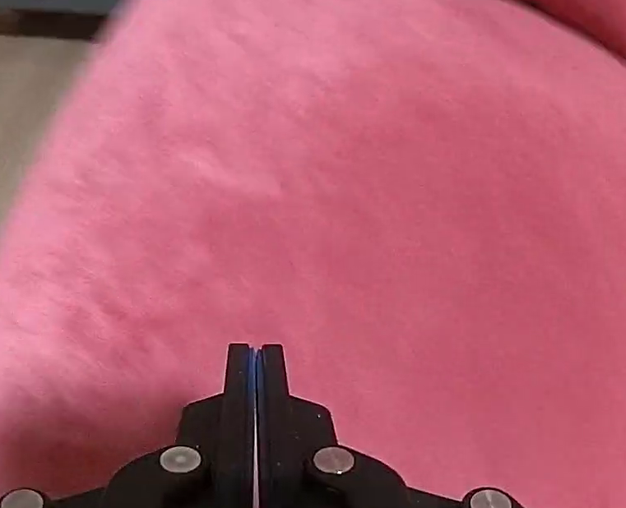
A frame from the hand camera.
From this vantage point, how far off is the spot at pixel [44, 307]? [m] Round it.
0.22 m
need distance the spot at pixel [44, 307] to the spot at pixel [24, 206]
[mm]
75 mm
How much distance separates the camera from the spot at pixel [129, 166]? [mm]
286 mm
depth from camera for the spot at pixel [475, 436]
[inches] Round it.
9 in
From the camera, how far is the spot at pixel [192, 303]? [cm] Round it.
24 cm
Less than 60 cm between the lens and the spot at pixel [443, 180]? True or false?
True
